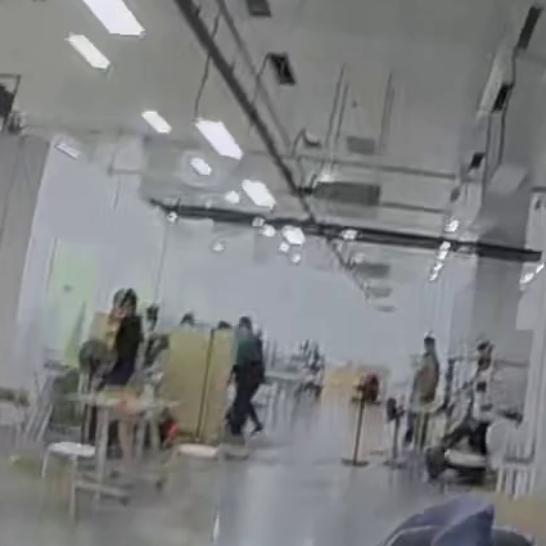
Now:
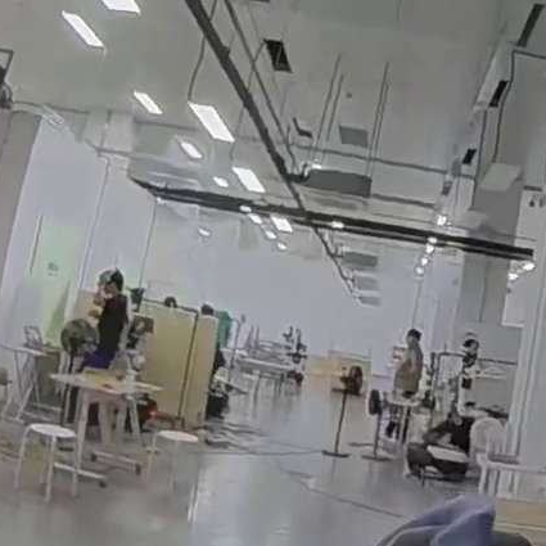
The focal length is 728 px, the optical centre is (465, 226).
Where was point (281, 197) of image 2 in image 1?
[292, 209]
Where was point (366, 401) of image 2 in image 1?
[384, 409]
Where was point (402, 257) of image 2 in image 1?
[415, 264]
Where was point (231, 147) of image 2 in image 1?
[240, 162]
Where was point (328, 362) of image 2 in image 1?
[345, 372]
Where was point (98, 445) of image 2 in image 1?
[118, 462]
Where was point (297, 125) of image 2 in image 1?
[304, 137]
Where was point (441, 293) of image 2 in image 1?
[455, 298]
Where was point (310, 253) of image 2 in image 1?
[323, 264]
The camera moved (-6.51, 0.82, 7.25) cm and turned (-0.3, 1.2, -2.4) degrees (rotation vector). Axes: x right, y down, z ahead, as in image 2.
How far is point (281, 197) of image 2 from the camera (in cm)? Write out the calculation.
Match in image 1: (292, 209)
Lens distortion: small
With the camera's turn undone = (292, 209) rotated by (0.3, -1.2, 2.4) degrees = (277, 197)
Disparity in x = 277 - 281 = -4 px, too small to triangulate
Depth: about 799.0 cm
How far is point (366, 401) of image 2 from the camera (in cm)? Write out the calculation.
Match in image 1: (384, 409)
Lens distortion: small
With the camera's turn undone = (384, 409) rotated by (0.3, -1.2, 2.4) degrees = (361, 402)
Disparity in x = 361 - 366 = -5 px, too small to triangulate
Depth: about 751.3 cm
